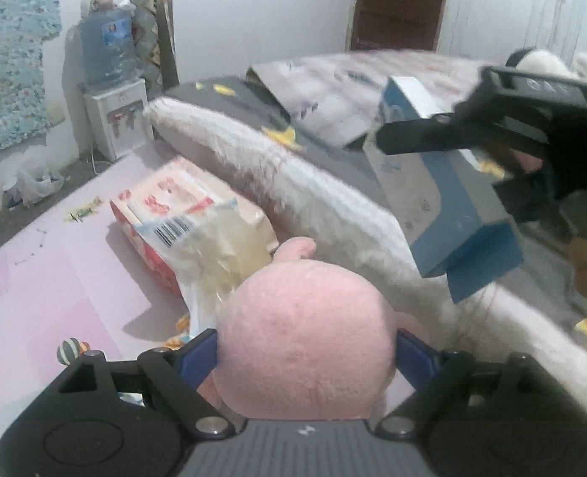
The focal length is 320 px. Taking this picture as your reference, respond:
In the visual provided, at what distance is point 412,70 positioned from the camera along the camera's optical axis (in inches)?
22.90

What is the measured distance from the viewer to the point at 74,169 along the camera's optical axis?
1300 millimetres

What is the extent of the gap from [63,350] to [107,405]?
0.893 feet

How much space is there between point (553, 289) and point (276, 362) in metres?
0.326

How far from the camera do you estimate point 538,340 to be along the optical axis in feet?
0.661

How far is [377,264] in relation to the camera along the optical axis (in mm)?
259

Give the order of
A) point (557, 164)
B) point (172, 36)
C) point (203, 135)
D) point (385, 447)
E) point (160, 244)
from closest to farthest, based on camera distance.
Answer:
point (385, 447) → point (557, 164) → point (160, 244) → point (203, 135) → point (172, 36)

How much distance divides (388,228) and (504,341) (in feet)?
0.471

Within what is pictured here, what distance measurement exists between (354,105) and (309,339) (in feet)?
1.259

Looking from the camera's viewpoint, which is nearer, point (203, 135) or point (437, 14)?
point (203, 135)

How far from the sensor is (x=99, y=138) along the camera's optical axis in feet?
4.316

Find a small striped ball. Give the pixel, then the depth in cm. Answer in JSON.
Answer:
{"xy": [70, 349], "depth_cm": 24.1}

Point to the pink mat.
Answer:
(28, 288)

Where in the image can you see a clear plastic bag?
[222,250]

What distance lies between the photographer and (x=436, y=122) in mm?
136

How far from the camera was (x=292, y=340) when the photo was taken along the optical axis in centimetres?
11.7

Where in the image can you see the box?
(442, 199)

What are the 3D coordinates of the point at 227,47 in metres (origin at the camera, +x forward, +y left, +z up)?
(1.603, 0.402, 1.150)

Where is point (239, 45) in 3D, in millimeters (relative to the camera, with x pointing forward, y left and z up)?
(1653, 341, 1189)

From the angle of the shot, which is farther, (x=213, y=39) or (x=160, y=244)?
(x=213, y=39)

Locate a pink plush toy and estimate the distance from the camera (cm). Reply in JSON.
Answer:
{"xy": [302, 339], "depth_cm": 11.7}

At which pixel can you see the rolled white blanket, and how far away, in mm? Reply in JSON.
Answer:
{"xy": [302, 182], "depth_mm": 300}

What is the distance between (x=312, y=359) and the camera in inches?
4.50
